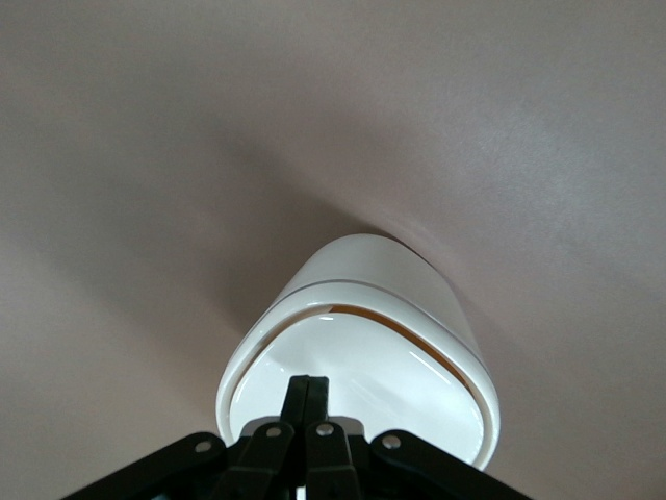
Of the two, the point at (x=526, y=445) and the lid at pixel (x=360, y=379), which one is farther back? Looks like the point at (x=526, y=445).
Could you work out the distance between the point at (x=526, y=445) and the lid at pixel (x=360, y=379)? Around 0.233 meters.
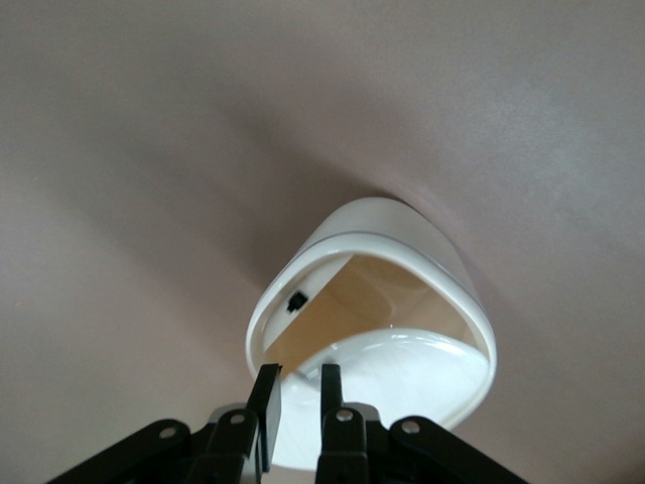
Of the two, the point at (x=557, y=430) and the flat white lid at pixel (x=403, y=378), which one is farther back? Looks like the point at (x=557, y=430).
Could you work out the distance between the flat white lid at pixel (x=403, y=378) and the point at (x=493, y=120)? Around 0.197 meters.
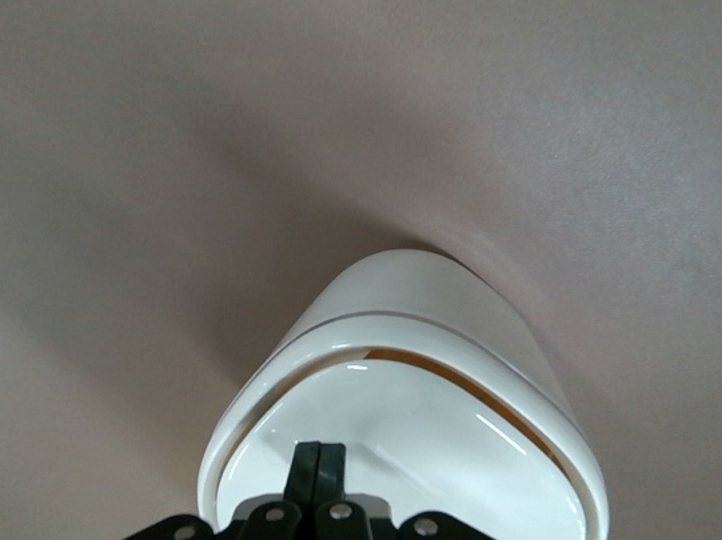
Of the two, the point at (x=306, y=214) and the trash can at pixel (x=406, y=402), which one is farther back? Looks like the point at (x=306, y=214).
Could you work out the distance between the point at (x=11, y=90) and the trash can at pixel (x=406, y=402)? Around 0.292 meters.
